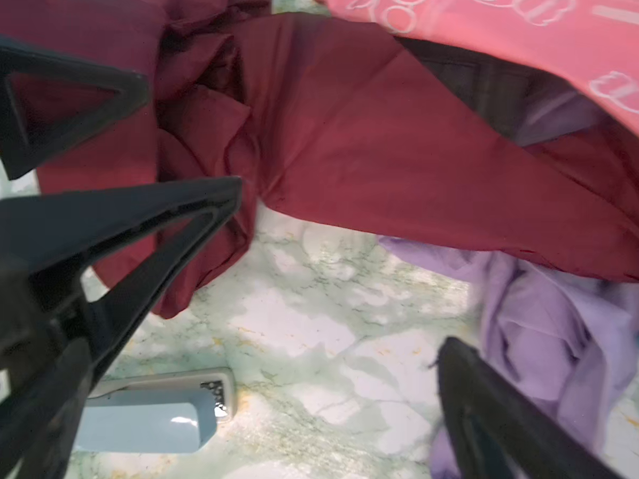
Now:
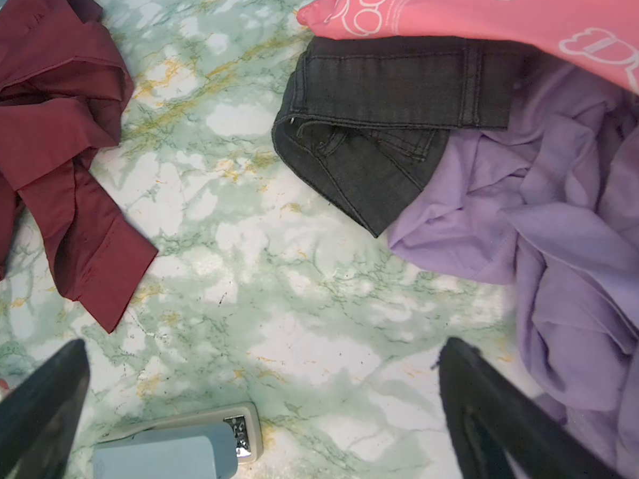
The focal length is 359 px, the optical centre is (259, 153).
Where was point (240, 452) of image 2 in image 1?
[218, 413]
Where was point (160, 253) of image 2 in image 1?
hidden
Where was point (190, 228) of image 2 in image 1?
hidden
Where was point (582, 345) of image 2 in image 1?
[542, 346]
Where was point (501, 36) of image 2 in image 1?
[531, 64]
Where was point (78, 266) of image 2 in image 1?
hidden
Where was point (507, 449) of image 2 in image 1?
on the gripper
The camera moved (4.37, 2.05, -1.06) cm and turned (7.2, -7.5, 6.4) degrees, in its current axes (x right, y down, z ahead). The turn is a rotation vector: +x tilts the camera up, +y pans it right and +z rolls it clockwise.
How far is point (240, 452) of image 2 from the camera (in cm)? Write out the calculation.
In image 1: (218, 413)
Lens distortion: small, but non-square pixels can throw off triangulation
Depth ≈ 29.8 cm
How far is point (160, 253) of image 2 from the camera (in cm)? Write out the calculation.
In image 1: hidden, so can't triangulate
Depth ≈ 39.7 cm
